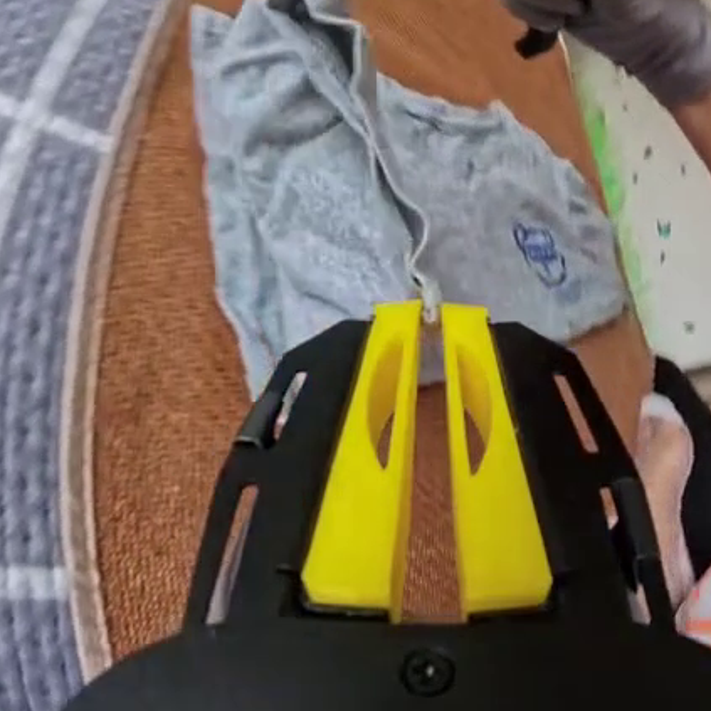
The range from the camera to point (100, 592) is 12 inches.
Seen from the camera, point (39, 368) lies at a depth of 13 inches.
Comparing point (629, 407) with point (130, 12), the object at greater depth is point (629, 407).
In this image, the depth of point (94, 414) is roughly 13 inches.
